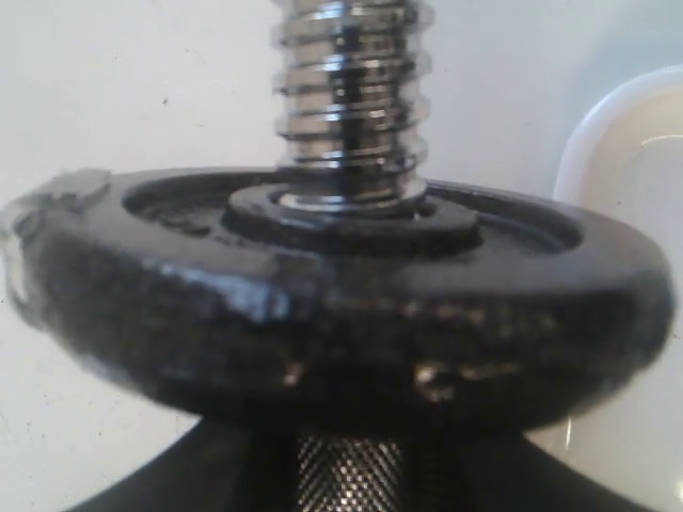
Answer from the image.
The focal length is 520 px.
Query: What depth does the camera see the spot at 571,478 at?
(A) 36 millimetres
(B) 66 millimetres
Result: B
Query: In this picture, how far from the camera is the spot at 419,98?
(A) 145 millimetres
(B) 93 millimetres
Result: A
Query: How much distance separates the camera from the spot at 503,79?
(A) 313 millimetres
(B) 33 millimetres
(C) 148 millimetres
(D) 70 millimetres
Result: C
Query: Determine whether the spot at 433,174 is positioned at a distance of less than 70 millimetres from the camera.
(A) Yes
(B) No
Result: B
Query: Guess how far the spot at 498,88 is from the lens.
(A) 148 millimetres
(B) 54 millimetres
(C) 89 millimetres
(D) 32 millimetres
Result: A
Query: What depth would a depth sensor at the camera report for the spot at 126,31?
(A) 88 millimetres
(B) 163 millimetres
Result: B
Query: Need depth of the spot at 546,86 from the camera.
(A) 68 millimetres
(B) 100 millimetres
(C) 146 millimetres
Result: C
